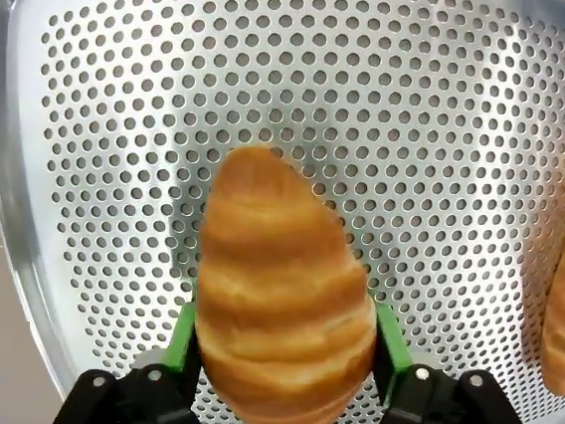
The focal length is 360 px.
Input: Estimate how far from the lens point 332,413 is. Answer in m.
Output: Around 0.115 metres
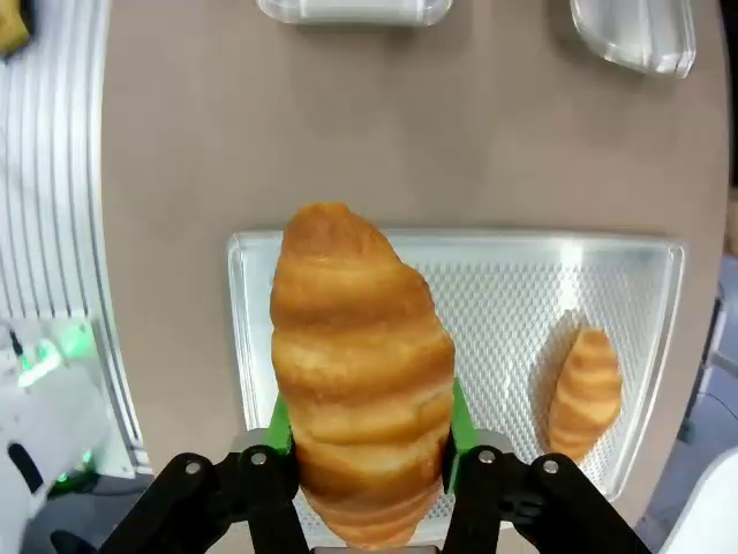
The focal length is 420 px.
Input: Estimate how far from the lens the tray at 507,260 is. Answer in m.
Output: Around 0.318 metres
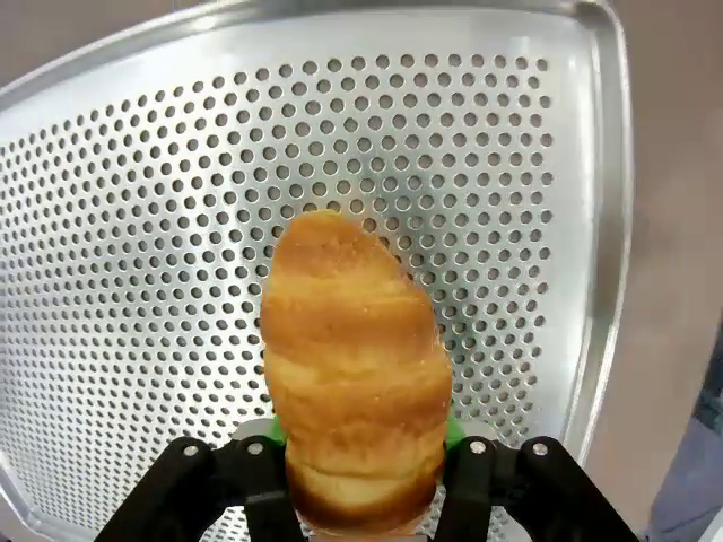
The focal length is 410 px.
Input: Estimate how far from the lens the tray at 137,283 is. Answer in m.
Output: Around 0.152 metres
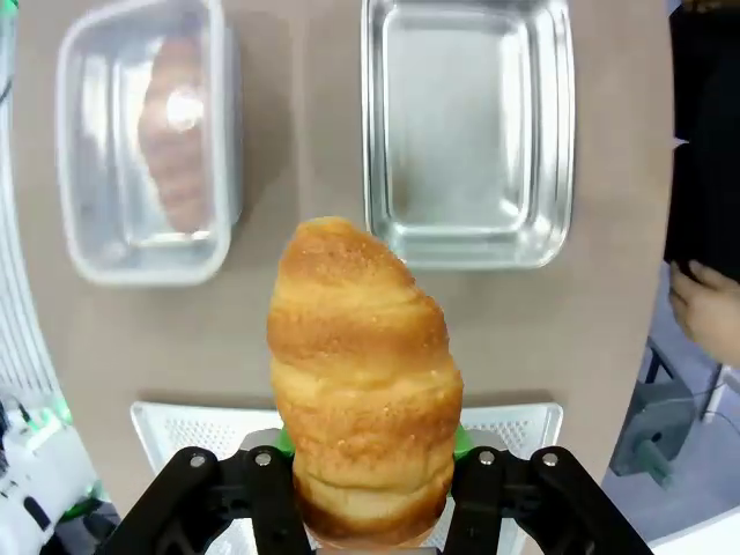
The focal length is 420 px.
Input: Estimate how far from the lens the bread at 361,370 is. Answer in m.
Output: Around 0.092 metres
